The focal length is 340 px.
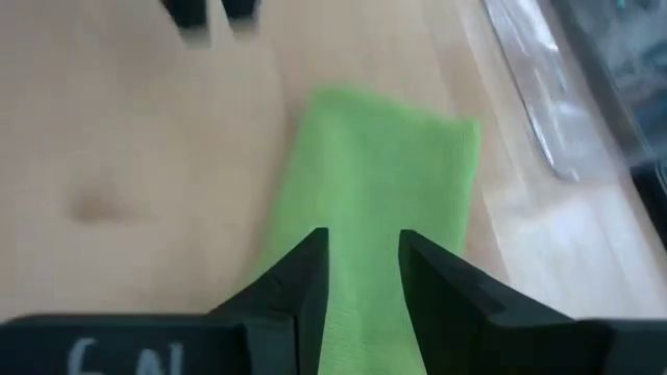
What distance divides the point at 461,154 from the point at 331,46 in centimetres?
11.0

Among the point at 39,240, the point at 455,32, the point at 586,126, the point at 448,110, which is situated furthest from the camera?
the point at 586,126

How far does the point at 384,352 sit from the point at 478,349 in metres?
0.109

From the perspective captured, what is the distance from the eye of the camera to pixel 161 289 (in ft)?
0.437

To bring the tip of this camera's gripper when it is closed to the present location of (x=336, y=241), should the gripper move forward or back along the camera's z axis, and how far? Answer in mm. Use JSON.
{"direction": "forward", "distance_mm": 58}

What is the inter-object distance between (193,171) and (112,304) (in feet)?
0.202

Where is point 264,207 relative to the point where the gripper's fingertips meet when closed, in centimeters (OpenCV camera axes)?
(-4.4, -0.8, 5.5)

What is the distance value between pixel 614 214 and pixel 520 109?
5.41 inches

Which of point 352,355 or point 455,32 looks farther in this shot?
point 455,32

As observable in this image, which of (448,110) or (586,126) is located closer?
(448,110)

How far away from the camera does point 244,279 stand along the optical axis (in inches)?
5.86

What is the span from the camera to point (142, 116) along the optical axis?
0.152 meters

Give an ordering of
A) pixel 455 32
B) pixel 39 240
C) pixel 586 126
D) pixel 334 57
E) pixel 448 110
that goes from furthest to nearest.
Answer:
pixel 586 126
pixel 455 32
pixel 448 110
pixel 334 57
pixel 39 240

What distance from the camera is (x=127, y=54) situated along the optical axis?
0.520 ft

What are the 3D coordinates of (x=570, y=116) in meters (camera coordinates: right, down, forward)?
(0.241, -0.072, 0.341)

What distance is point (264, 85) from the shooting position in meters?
0.187

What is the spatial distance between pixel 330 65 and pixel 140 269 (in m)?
0.158

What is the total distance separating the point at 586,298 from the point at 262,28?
301 mm

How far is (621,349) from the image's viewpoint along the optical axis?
35mm

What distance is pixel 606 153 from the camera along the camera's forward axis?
35.2 cm

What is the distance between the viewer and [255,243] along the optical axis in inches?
6.15

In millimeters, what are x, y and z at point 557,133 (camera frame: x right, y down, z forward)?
(213, -51, 319)

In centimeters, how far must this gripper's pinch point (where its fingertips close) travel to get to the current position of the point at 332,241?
5.9

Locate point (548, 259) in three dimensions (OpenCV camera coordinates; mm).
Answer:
(161, 54, 251)

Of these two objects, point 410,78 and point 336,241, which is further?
point 410,78

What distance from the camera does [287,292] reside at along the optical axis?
2.53 inches

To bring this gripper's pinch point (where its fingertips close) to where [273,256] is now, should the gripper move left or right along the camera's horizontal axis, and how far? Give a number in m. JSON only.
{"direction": "left", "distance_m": 0.038}
